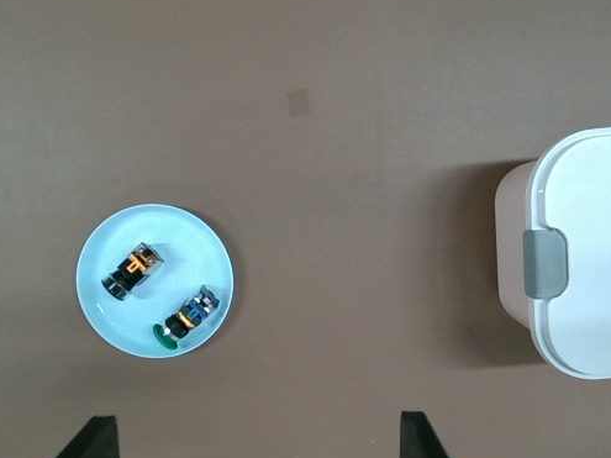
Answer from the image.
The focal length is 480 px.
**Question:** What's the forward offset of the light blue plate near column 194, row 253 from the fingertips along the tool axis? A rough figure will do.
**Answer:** 42 cm.

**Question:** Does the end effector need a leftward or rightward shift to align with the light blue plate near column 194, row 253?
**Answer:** Left.

